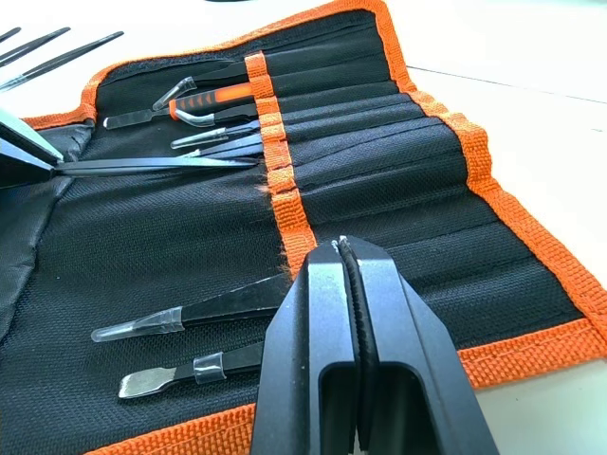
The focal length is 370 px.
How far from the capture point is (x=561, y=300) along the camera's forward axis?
9.8 cm

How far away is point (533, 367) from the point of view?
0.291ft

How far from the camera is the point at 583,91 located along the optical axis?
161 mm

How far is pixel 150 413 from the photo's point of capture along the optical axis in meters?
0.092

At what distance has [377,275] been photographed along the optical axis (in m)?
0.075

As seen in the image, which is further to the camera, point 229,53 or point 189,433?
point 229,53

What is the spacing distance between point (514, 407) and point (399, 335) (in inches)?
1.78

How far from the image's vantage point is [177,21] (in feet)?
0.977

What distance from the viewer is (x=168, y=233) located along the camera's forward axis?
129 mm

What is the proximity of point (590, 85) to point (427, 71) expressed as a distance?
0.071m

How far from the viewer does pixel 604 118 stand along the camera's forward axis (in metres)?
0.145

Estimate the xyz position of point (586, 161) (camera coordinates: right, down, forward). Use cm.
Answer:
(9.9, -2.2, 12.7)

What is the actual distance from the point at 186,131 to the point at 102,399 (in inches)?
4.90

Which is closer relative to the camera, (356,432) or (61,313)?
(356,432)

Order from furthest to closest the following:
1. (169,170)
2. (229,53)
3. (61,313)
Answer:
(229,53), (169,170), (61,313)

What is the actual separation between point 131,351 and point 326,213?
74 millimetres

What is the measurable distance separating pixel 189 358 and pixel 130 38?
27.7cm

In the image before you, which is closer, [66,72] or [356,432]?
[356,432]

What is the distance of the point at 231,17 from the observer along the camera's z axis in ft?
0.945

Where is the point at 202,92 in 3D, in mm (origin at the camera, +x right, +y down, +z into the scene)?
(-53, -70, 196)

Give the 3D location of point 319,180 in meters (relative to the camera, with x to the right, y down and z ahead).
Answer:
(0.006, -0.016, 0.134)

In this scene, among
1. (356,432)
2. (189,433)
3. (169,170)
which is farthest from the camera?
(169,170)

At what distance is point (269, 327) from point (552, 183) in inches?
4.26
